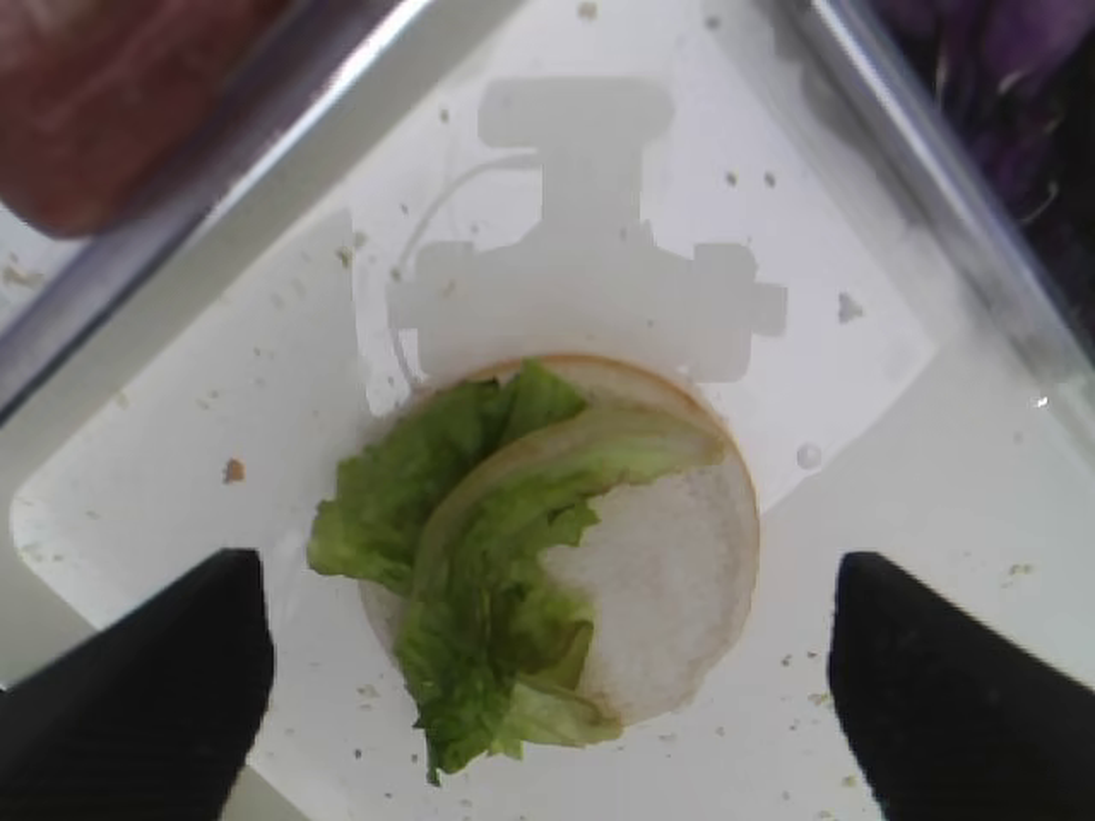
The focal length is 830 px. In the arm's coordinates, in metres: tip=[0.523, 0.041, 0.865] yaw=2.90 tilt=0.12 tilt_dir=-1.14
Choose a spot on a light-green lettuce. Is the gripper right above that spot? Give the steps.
Light-green lettuce: pixel (488, 567)
Spot straight below the gripper: (568, 480)
Error right in the image ≈ -0.017 m
Error up in the image ≈ -0.021 m
Image right, in the arm's axes = (cos(yaw), sin(yaw)) = (cos(2.90), sin(2.90)) = (-0.971, 0.239)
Image up, in the arm's axes = (-sin(yaw), cos(yaw)) = (-0.239, -0.971)
Move = error right · image right + error up · image up = -0.017 · (-0.971, 0.239) + (-0.021) · (-0.239, -0.971) = (0.022, 0.016) m
New position = tip + move = (0.523, 0.041) + (0.022, 0.016) = (0.545, 0.057) m
Distance to move = √(0.022² + 0.016²) = 0.027 m
Lined up (within 0.02 m)? 0.027 ≥ 0.02, so no
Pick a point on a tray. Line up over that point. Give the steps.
Tray: pixel (890, 496)
Spot straight below the gripper: (568, 480)
Error right in the image ≈ 0.076 m
Error up in the image ≈ -0.017 m
Image right, in the arm's axes = (cos(yaw), sin(yaw)) = (cos(2.90), sin(2.90)) = (-0.971, 0.239)
Image up, in the arm's axes = (-sin(yaw), cos(yaw)) = (-0.239, -0.971)
Move = error right · image right + error up · image up = 0.076 · (-0.971, 0.239) + (-0.017) · (-0.239, -0.971) = (-0.070, 0.035) m
New position = tip + move = (0.523, 0.041) + (-0.070, 0.035) = (0.453, 0.076) m
Distance to move = √((-0.070)² + 0.035²) = 0.078 m
Lined up already (within 0.02 m)? 0.078 ≥ 0.02, so no
